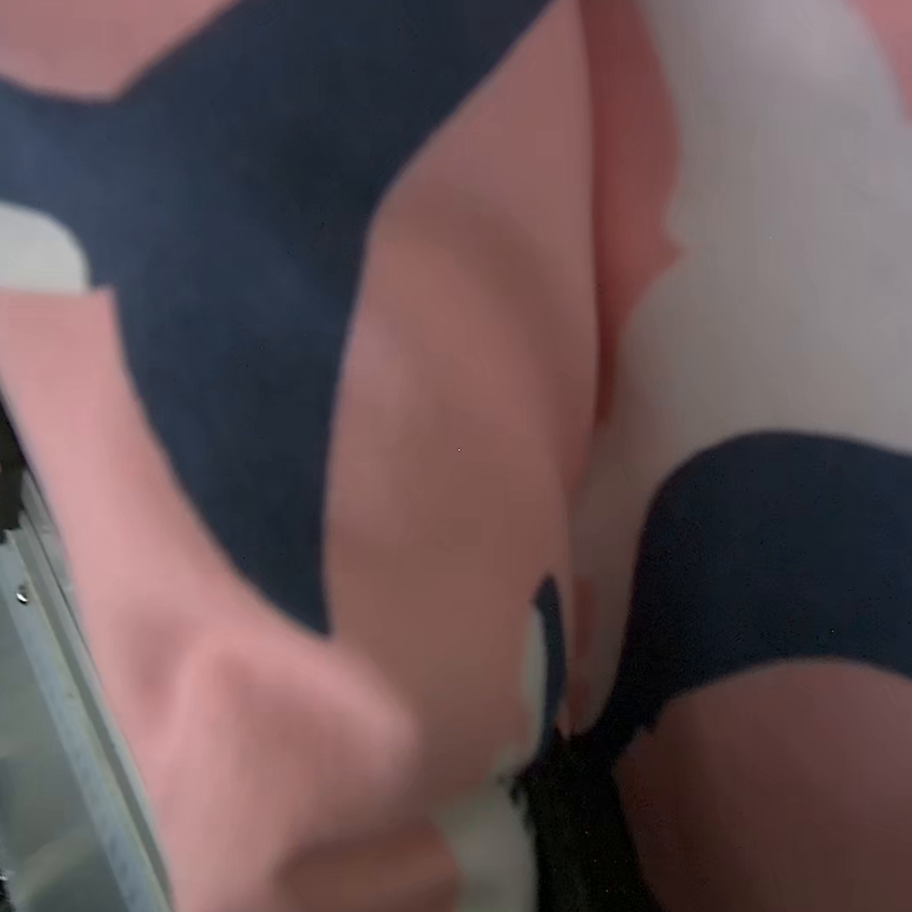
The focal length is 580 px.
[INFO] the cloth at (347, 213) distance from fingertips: 7.9 cm
